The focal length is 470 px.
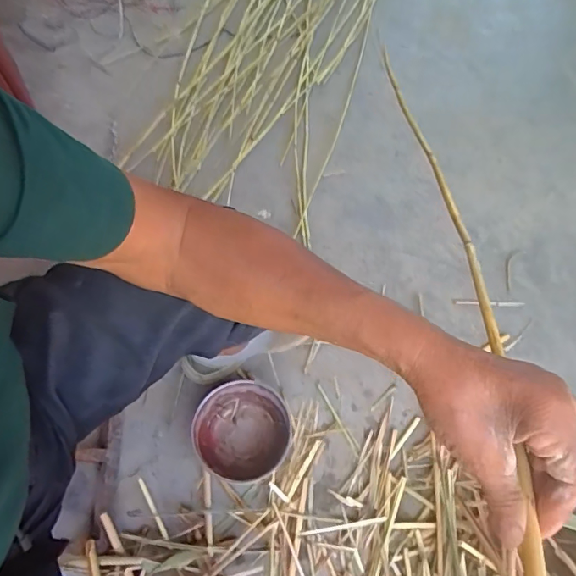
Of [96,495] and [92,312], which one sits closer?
[92,312]

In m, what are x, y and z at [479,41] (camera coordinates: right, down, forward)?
(0.592, -0.760, 1.455)

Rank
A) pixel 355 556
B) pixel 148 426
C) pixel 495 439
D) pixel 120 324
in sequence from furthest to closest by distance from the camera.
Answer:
pixel 148 426, pixel 355 556, pixel 120 324, pixel 495 439

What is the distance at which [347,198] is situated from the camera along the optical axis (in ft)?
3.652

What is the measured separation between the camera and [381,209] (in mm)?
1088

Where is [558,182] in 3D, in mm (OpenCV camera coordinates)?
(612, -239, 1067)

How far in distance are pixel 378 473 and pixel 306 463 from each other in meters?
0.123

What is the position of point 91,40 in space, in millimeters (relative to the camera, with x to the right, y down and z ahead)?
(-567, -717, 1364)

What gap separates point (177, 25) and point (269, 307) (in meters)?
1.395

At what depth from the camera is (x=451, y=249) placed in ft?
3.378

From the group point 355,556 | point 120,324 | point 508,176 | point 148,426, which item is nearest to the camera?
point 120,324

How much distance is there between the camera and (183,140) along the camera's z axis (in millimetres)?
1186

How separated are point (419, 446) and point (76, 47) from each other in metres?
1.375

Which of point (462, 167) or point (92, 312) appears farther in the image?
point (462, 167)

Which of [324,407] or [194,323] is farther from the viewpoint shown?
[324,407]

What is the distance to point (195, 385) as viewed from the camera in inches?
34.34

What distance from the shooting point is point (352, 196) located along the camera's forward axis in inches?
43.76

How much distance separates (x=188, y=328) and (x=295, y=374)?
44.8 cm

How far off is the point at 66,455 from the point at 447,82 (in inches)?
52.61

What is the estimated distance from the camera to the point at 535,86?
4.104 ft

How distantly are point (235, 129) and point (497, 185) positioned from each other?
0.670m

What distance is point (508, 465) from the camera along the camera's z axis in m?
0.282

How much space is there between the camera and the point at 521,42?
140.4 centimetres
